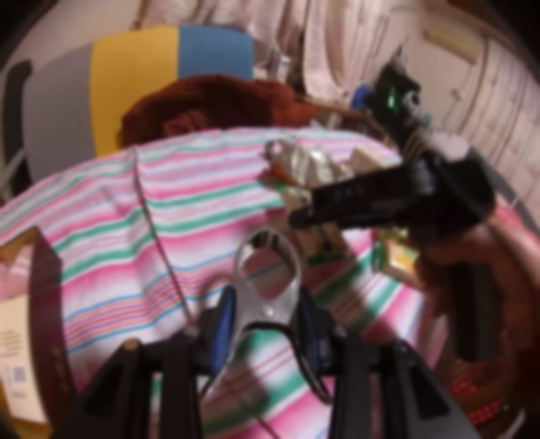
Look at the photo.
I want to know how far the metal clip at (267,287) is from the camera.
about 7.2 inches
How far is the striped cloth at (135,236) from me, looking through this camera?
about 7.6 inches
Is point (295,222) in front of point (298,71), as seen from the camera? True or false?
true
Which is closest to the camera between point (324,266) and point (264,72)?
point (324,266)
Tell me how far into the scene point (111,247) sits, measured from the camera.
about 7.0 inches
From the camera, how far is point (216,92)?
about 20.6 inches
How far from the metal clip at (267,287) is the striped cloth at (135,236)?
about 5.9 inches
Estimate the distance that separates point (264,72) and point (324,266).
about 50.0 inches
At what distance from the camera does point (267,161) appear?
about 13.9 inches
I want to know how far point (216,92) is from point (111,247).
about 22.6 inches
